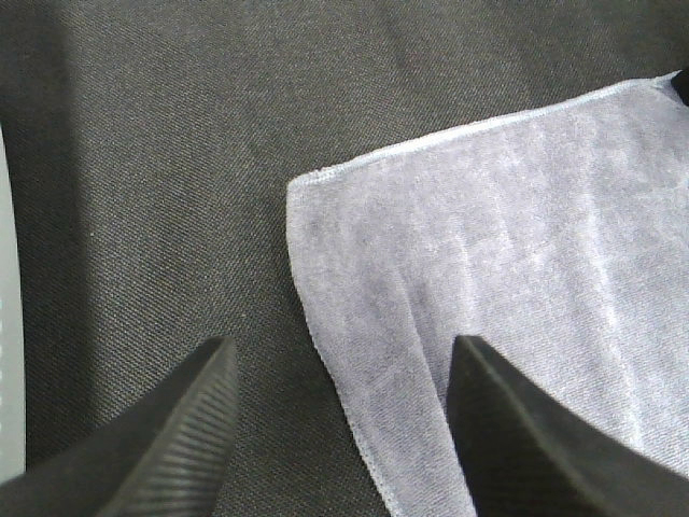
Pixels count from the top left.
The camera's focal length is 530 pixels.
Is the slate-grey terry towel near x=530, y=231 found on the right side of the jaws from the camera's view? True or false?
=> True.
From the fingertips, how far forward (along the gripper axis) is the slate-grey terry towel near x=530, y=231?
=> 6.5 inches.
